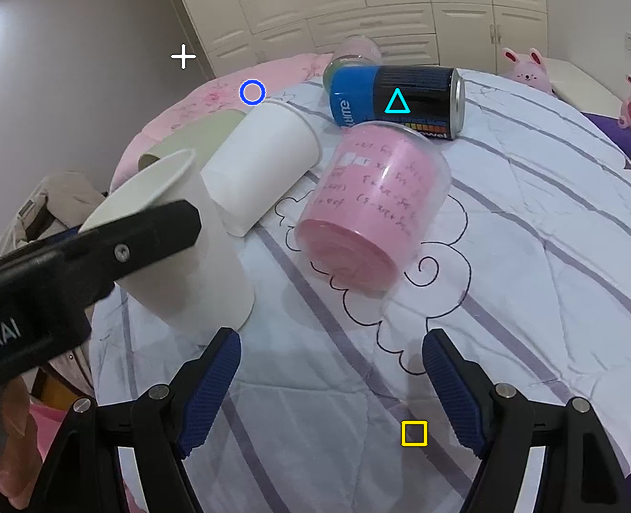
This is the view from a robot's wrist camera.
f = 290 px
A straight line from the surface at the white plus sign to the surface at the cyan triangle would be 3.589 metres long.
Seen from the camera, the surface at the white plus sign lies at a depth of 2.553 metres.
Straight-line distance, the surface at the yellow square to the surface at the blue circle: 1.166 metres.
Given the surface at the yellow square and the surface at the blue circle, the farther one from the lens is the surface at the blue circle.
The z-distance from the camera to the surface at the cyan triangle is 0.200 metres.
